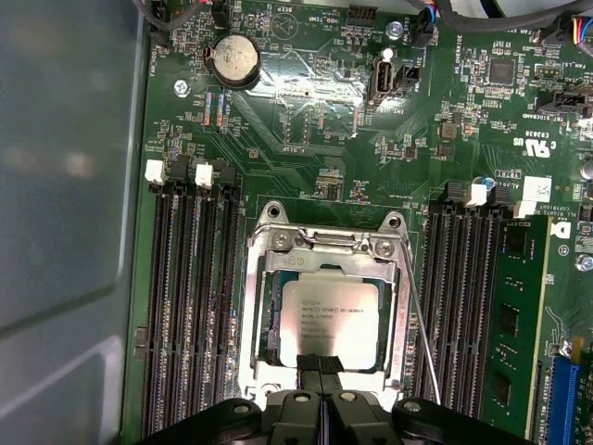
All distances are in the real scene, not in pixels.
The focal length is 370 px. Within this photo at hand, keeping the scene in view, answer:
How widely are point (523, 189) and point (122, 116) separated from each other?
0.600 ft

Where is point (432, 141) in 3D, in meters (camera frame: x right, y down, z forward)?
(0.063, -0.040, 0.169)

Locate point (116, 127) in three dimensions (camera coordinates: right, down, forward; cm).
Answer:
(-7.4, -4.1, 14.9)

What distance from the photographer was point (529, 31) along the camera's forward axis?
0.554 feet

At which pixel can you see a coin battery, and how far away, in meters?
[233, 60], 0.161 meters

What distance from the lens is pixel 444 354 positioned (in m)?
0.17

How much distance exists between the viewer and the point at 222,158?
0.550 feet

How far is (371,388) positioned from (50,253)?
13.6 cm

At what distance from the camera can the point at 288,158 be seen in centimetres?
16.8

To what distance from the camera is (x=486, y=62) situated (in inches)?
6.66

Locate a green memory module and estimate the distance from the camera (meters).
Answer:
(514, 324), 0.151 meters

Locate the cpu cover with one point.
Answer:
(397,311)

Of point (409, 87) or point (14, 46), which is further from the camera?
point (409, 87)

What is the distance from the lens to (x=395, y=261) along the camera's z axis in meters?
0.17

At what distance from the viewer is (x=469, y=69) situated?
169mm

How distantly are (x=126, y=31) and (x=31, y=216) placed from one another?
90 mm

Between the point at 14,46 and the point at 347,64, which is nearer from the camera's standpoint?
the point at 14,46

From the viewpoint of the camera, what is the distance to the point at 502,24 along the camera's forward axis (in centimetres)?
16.1

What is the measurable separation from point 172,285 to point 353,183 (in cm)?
9.5

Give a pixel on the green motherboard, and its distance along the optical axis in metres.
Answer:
(305, 121), 0.168 metres
